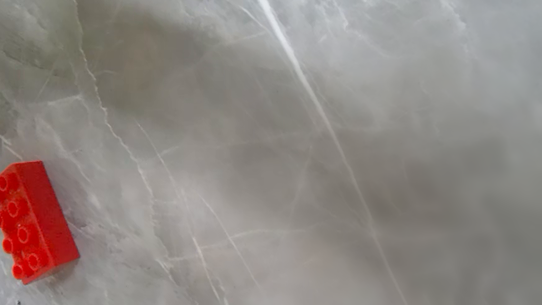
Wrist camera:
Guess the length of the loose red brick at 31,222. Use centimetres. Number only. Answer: 6.5
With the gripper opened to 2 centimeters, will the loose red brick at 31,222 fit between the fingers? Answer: No.
